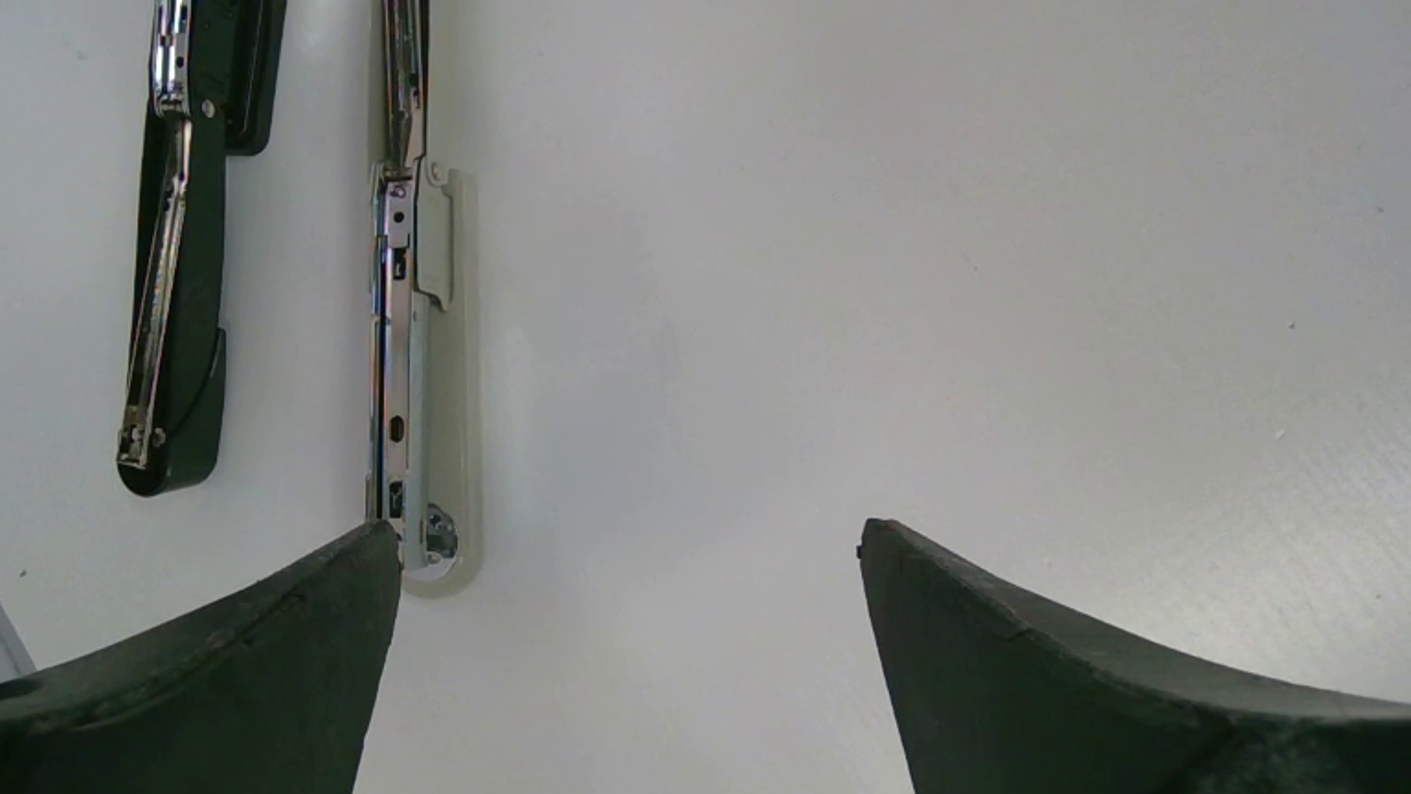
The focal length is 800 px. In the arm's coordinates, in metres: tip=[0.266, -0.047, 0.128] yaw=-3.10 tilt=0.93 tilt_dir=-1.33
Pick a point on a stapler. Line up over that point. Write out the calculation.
Stapler: at (406, 368)
Spot straight below the gripper: (729, 506)
Gap right in the image ≈ -0.104 m
Gap up in the image ≈ 0.046 m
Image right, in the arm's axes = (cos(yaw), sin(yaw)) = (cos(-3.10), sin(-3.10)) = (-0.999, -0.042)
Image up, in the arm's axes = (-sin(yaw), cos(yaw)) = (0.042, -0.999)
Move = gap right × image right + gap up × image up = -0.104 × (-0.999, -0.042) + 0.046 × (0.042, -0.999) = (0.106, -0.042) m
New position = tip + move = (0.266, -0.047) + (0.106, -0.042) = (0.372, -0.089) m
Length of the move = √(0.106² + (-0.042)²) = 0.114 m
Lined up to begin with (within 0.02 m)? 0.114 ≥ 0.02, so no
